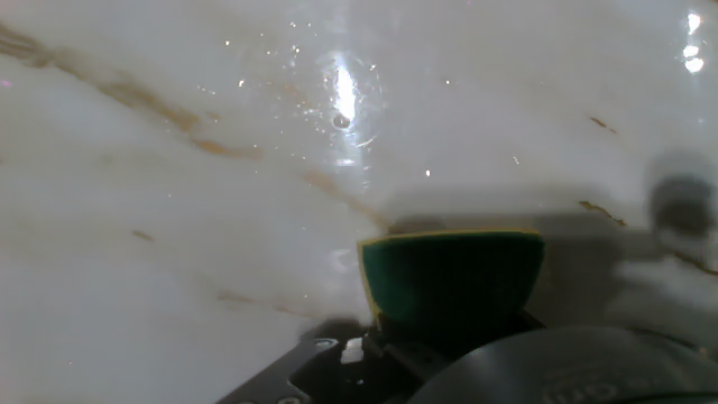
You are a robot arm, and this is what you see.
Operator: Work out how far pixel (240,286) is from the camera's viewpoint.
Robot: 21.6 cm.
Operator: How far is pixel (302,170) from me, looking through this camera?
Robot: 21.2 cm.
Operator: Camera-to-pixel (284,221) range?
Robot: 21.4 cm.
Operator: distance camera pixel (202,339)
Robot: 21.7 cm.
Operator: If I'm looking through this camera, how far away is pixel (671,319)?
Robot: 21.5 cm.
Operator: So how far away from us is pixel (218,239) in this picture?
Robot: 21.4 cm.
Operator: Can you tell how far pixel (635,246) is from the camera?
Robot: 21.3 cm.
